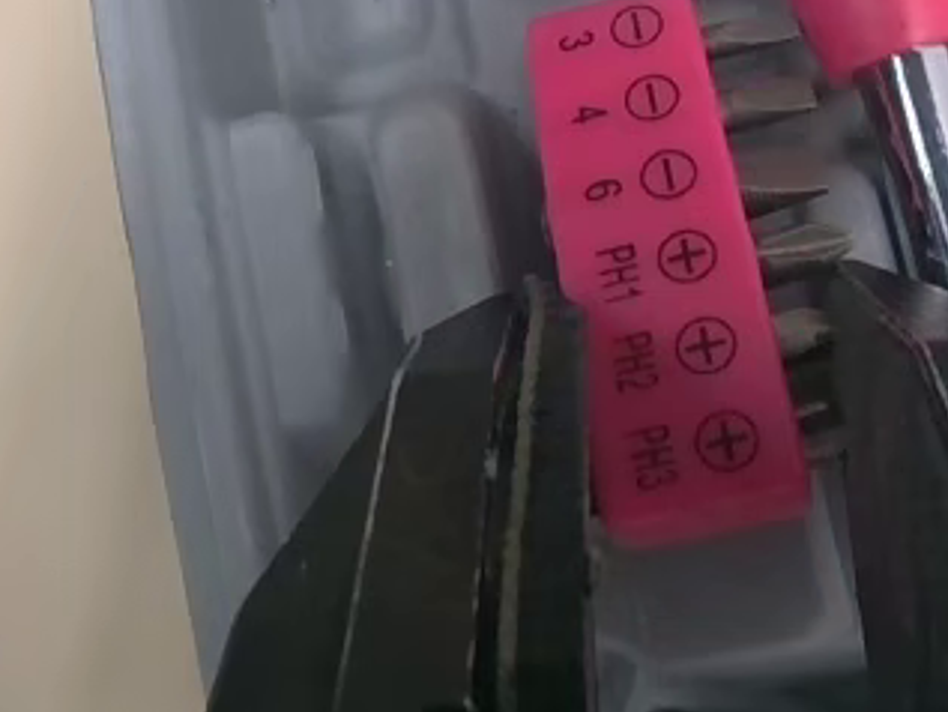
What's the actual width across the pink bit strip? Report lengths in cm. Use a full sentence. Side to side, the width of the pink bit strip is about 1.6 centimetres.
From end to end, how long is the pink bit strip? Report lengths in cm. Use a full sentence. The estimate for the length of the pink bit strip is 4.5 centimetres.
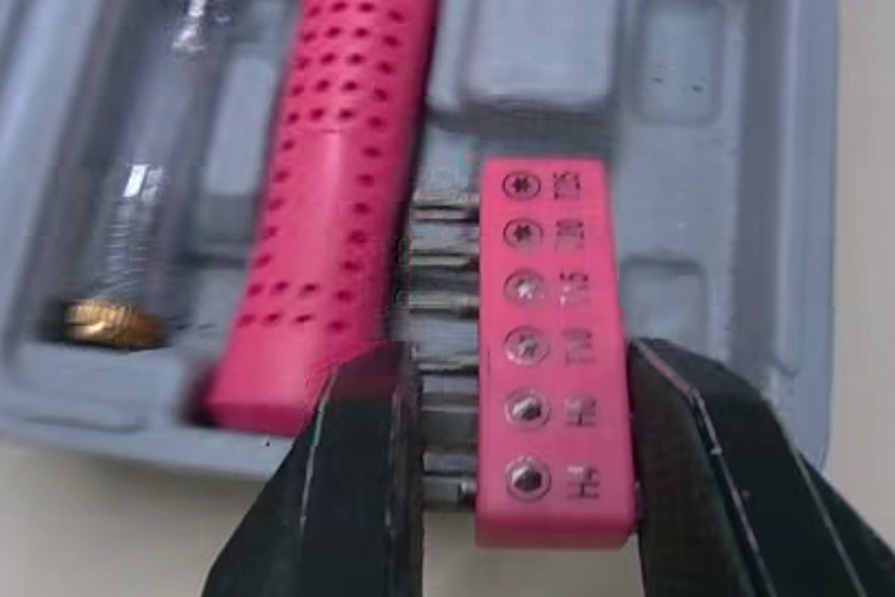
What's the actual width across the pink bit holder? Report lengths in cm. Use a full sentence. Side to side, the width of the pink bit holder is about 1.6 centimetres.
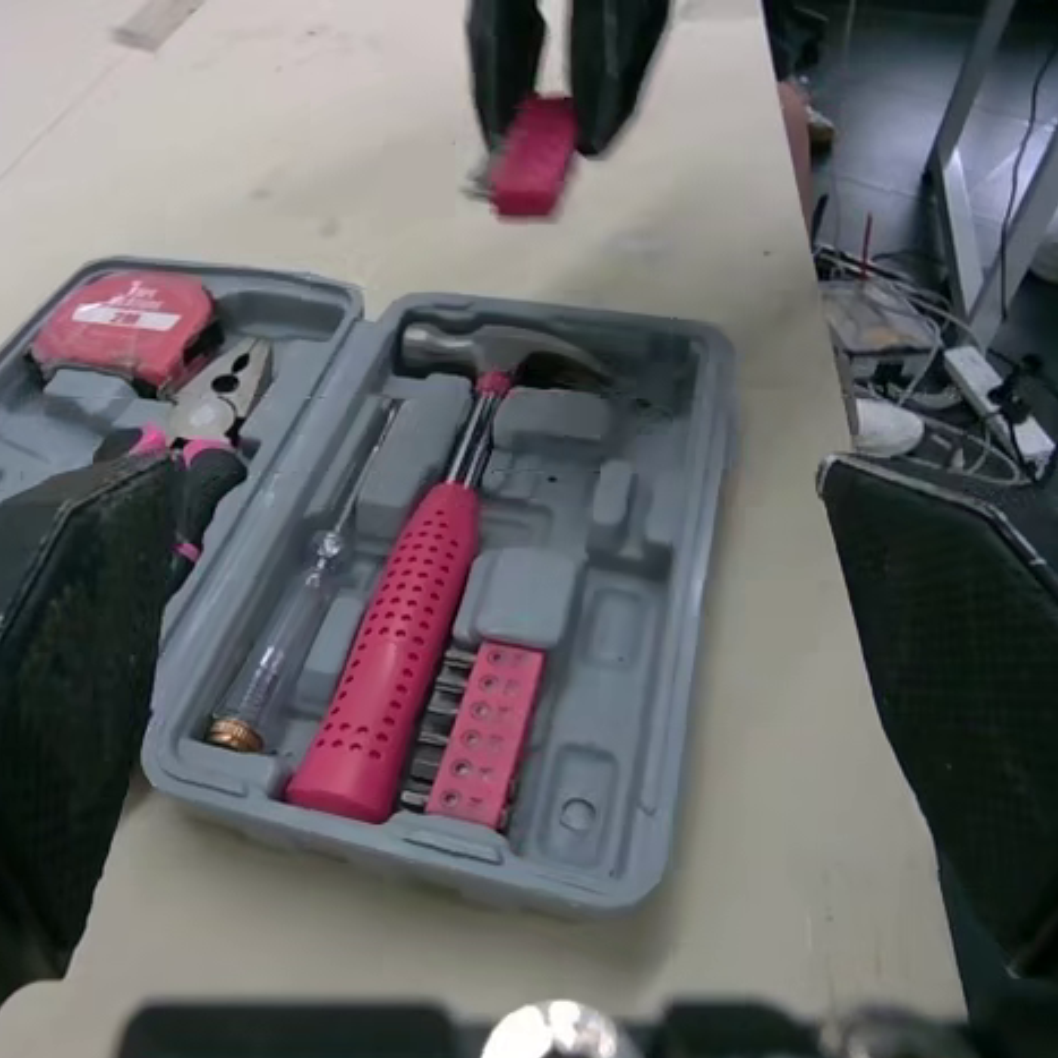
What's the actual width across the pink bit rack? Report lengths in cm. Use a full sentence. Side to side, the width of the pink bit rack is about 1.6 centimetres.
